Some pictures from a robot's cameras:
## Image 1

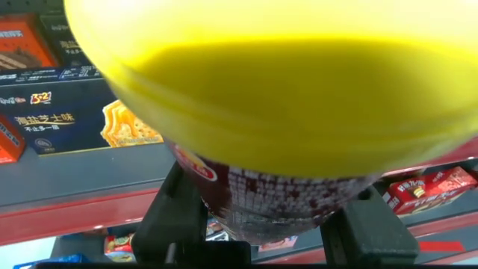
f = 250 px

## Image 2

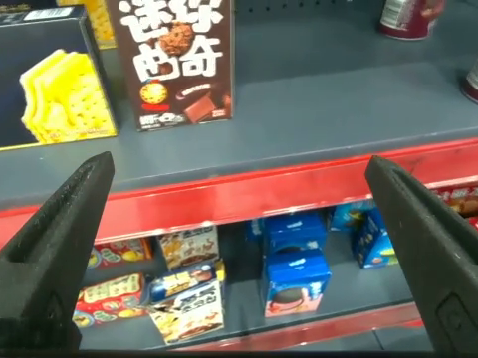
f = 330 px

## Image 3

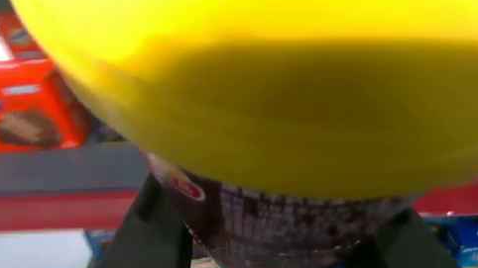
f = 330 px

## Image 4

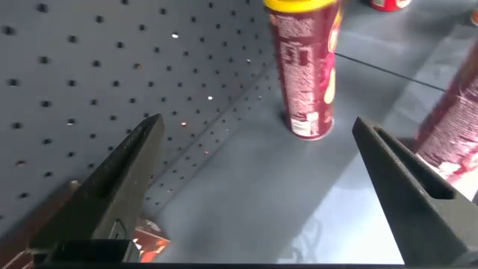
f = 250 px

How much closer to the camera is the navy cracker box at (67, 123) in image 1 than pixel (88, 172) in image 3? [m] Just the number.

0.067

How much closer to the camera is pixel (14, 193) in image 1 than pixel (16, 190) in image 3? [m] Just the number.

0.054

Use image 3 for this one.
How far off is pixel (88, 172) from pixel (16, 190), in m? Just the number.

0.070

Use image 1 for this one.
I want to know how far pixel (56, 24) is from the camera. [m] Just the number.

0.361

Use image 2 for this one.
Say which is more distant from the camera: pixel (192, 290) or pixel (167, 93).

pixel (192, 290)

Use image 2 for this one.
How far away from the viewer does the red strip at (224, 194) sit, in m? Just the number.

0.266

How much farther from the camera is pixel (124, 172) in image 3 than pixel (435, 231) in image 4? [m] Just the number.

0.270

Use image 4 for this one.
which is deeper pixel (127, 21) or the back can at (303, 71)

back can at (303, 71)

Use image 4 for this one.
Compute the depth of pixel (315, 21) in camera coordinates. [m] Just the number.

0.203

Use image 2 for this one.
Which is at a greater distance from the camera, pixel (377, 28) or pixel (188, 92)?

pixel (377, 28)

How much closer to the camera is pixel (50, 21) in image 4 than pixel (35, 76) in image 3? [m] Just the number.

0.150

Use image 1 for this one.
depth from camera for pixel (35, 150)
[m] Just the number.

0.300

